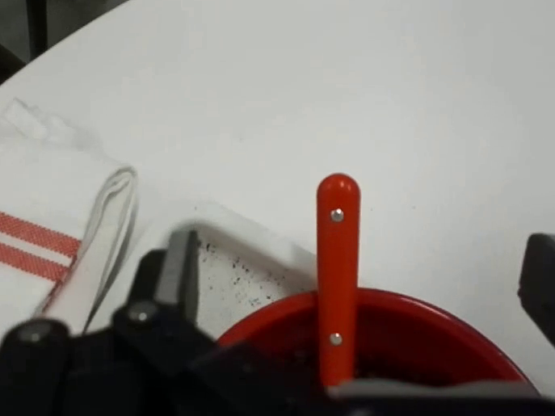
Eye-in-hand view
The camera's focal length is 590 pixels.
1. Give the depth of point (36, 336) relative to the camera. Use cm.
10.1 centimeters.
2. Check whether the distance from the camera to point (307, 103) exceeds 30 centimeters. Yes or no?
Yes.
3. What's nearer the camera in this picture, point (531, 331) or point (104, 123)?
Point (531, 331).
